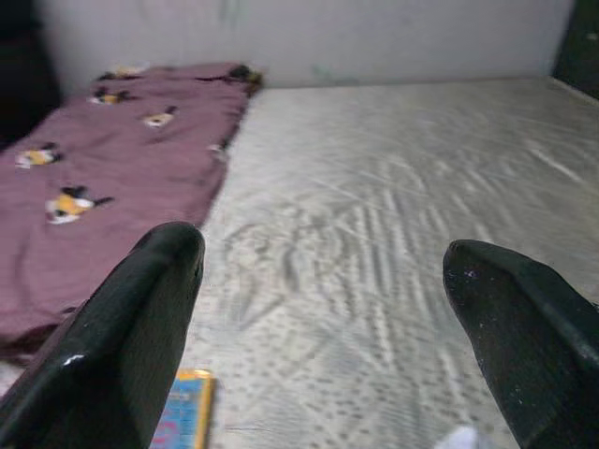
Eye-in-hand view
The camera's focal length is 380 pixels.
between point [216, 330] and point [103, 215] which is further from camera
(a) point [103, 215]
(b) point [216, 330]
(a)
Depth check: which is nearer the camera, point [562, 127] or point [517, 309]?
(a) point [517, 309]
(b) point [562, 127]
(a)
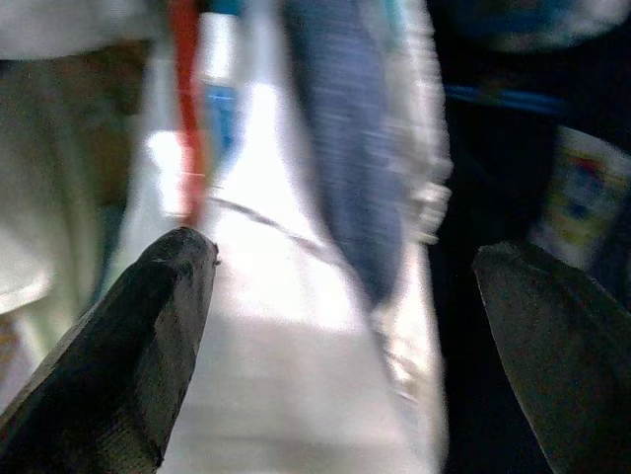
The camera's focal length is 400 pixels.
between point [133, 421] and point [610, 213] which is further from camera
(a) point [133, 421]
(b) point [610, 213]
(b)
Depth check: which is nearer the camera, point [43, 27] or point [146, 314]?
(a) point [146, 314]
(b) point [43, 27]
(a)
